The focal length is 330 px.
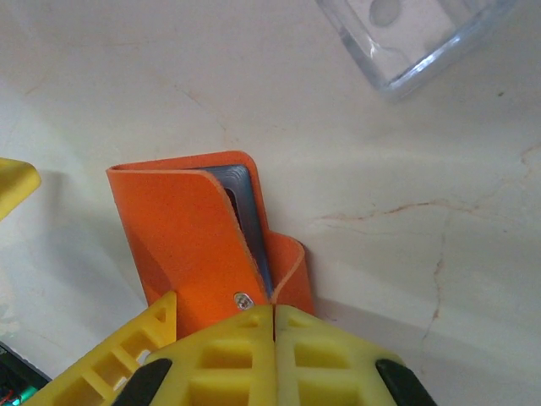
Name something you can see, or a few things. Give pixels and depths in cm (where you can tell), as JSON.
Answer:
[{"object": "wallet", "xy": [182, 236], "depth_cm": 12.0}, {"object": "clear hard plastic rack", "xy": [414, 38]}, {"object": "smooth grey pocket", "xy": [249, 211], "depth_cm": 11.5}, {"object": "metal snap stud", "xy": [242, 299], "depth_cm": 11.5}]

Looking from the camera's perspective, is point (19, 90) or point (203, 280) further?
point (19, 90)

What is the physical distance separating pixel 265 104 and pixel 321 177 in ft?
0.095

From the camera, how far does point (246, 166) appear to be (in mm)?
115

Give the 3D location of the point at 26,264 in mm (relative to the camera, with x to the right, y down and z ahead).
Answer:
(-180, 46, 245)

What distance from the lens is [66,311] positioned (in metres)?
0.236

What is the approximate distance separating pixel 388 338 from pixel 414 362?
0.42 inches

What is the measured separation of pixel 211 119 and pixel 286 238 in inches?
1.94

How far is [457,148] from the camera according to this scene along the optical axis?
0.269ft

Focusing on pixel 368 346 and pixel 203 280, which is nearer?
pixel 368 346

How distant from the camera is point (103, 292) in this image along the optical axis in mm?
198

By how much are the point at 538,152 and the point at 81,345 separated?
0.286 m

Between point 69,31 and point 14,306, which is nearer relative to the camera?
point 69,31

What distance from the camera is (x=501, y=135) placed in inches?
3.02

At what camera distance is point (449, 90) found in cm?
7.9

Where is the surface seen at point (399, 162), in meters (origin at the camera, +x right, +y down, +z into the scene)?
(0.036, -0.011, 0.090)

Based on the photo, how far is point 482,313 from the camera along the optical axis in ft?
0.302

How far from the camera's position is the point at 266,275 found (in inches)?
4.81
